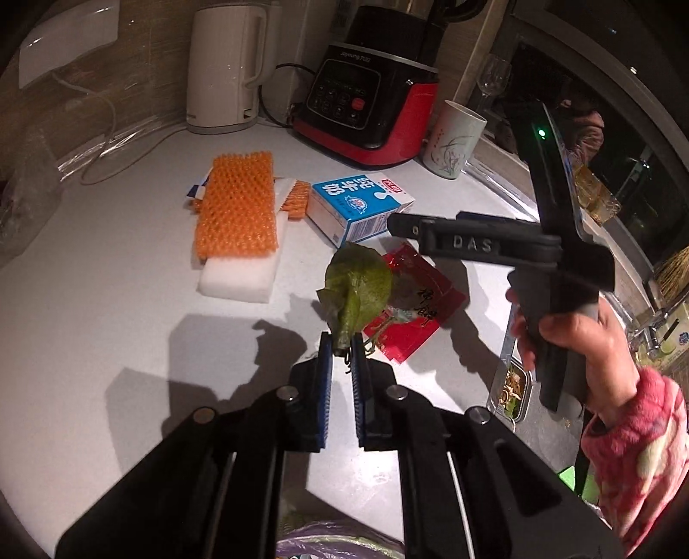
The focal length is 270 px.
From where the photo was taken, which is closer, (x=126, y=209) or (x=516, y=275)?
(x=516, y=275)

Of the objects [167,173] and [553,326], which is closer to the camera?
[553,326]

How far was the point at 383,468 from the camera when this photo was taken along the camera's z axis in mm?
153

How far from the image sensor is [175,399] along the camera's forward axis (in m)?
0.15

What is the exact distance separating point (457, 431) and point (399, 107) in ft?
1.26

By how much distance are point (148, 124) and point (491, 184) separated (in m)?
0.71

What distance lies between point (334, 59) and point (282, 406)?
0.44 meters

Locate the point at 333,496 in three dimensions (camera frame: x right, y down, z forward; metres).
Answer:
(-0.004, 0.146, 0.135)

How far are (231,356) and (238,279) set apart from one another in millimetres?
61

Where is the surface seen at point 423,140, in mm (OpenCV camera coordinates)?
(154, -259, 427)

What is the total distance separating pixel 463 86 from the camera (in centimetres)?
39.8

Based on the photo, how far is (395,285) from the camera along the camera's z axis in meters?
0.26

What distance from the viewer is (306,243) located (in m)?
0.27

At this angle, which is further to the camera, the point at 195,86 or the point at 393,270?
the point at 195,86

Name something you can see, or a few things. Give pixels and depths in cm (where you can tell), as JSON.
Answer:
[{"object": "crumpled green leaf", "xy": [357, 290], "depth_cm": 12.3}, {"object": "plastic bag", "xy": [336, 542]}, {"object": "red snack wrapper", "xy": [413, 318], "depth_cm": 23.5}, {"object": "orange net sleeve", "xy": [237, 209]}]

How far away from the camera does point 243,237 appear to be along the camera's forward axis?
0.20m

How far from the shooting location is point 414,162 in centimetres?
45.2

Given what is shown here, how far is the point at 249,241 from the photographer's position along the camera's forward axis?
201 mm
